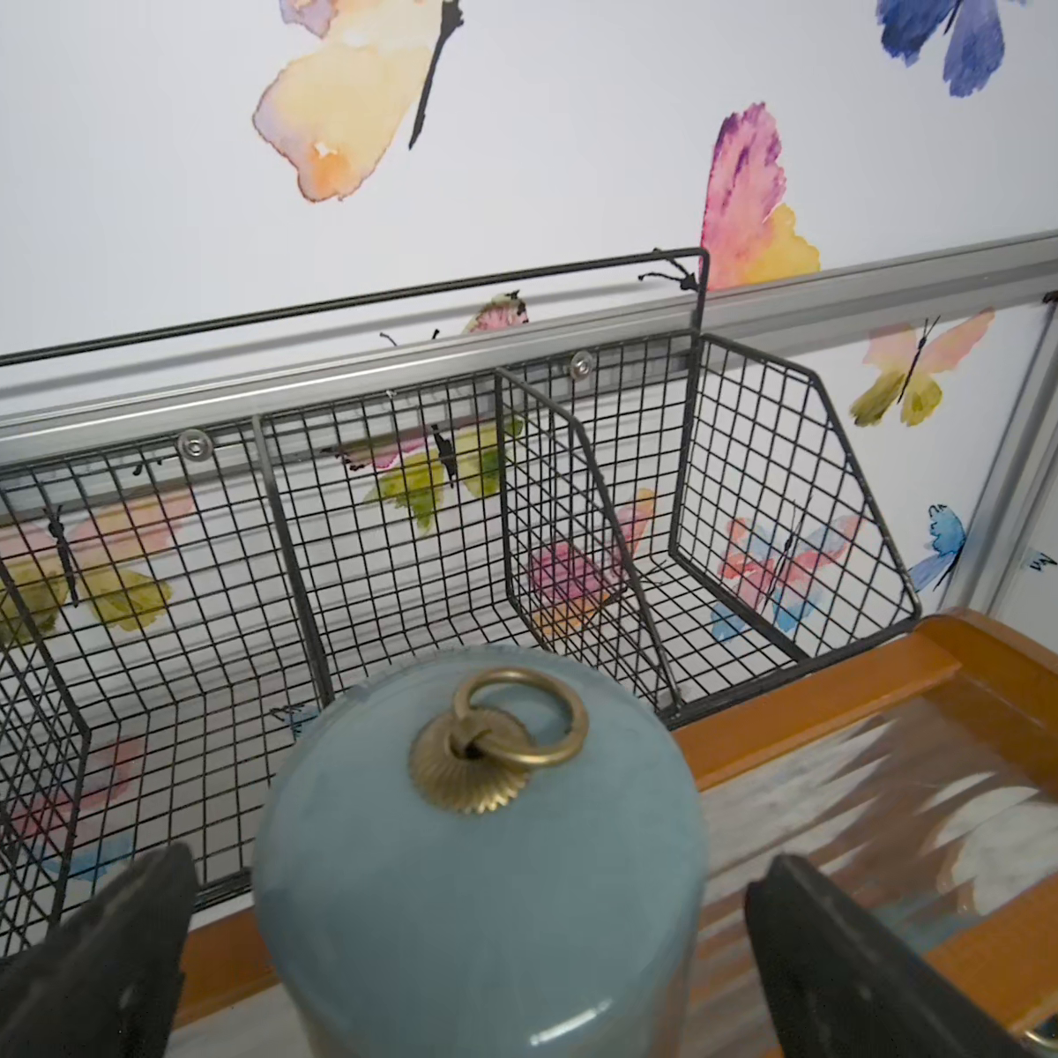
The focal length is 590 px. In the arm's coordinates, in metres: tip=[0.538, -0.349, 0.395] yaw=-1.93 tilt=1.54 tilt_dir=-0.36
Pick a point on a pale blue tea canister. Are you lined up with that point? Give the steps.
Pale blue tea canister: pixel (480, 871)
Going straight down, the gripper lands at: (465, 874)
Offset right in the picture ≈ 0.003 m
Offset up in the picture ≈ -0.002 m
Picture right, in the arm's axes = (cos(yaw), sin(yaw)) = (cos(-1.93), sin(-1.93)) = (-0.352, -0.936)
Picture up, in the arm's axes = (-sin(yaw), cos(yaw)) = (0.936, -0.352)
Move = offset right × picture right + offset up × picture up = 0.003 × (-0.352, -0.936) + (-0.002) × (0.936, -0.352) = (-0.003, -0.002) m
Target = tip + move = (0.538, -0.349) + (-0.003, -0.002) = (0.535, -0.351) m
Distance to move = √((-0.003)² + (-0.002)²) = 0.004 m
Lined up (within 0.02 m)? 0.004 < 0.02, so yes
